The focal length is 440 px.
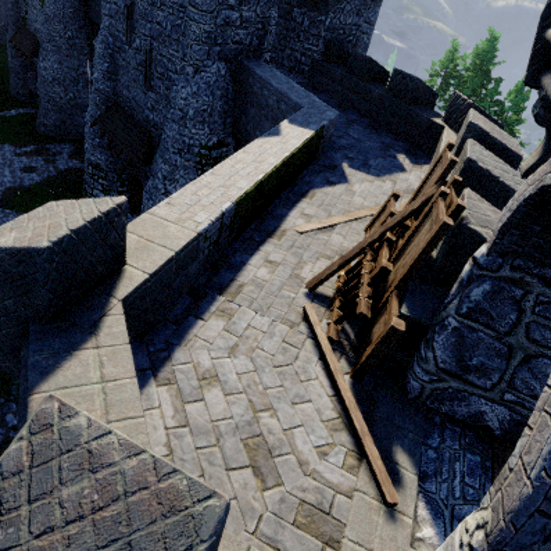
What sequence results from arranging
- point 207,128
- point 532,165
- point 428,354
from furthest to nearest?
point 207,128
point 428,354
point 532,165

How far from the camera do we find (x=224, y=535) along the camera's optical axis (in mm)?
3389

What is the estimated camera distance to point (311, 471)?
514cm

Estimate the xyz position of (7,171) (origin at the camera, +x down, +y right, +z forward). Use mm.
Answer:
(-6746, -17373, 26624)

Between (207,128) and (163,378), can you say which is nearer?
(163,378)

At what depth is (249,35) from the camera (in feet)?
55.4

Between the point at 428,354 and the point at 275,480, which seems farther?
the point at 428,354

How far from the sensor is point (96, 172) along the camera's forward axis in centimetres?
2471

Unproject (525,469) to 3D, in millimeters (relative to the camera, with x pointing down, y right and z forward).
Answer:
(924, 1184, 2362)

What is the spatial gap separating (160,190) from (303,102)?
26.6 feet

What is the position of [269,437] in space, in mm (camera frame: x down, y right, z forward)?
(1865, -95, 5324)

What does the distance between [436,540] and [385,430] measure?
1.18m

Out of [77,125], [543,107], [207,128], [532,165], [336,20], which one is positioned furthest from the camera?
[77,125]

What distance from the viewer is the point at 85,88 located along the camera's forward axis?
31.6m

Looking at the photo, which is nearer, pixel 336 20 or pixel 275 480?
pixel 275 480

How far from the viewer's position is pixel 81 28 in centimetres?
2941

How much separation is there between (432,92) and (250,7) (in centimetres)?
742

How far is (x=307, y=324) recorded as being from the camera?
7025 mm

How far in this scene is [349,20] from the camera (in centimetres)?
1964

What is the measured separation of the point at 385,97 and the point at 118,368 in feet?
49.3

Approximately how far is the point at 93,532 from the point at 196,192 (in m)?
5.86

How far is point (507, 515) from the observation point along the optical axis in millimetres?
2393

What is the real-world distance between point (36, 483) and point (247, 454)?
2.88 m
